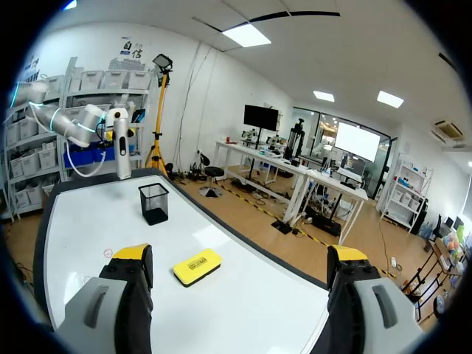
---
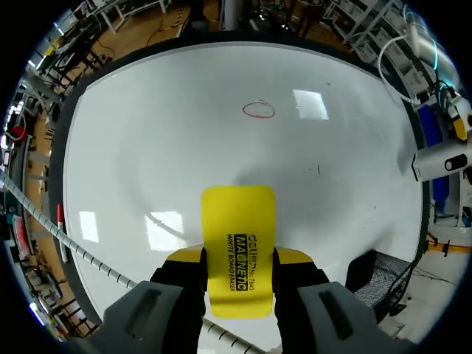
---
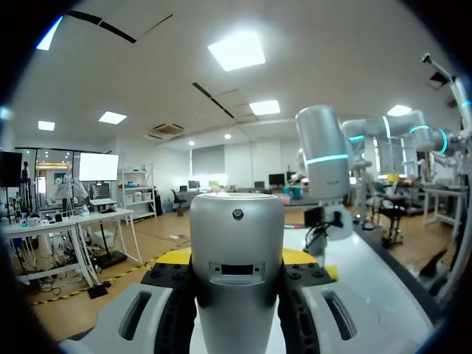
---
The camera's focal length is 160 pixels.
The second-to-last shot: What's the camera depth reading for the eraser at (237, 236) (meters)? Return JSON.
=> {"result_m": 0.09}
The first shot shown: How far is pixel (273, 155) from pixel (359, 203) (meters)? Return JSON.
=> {"result_m": 2.91}
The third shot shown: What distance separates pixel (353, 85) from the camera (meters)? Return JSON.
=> {"result_m": 1.85}
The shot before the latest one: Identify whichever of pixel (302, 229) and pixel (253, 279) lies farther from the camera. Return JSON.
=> {"result": "pixel (302, 229)"}
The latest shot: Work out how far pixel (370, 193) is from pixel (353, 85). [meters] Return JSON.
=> {"result_m": 2.88}
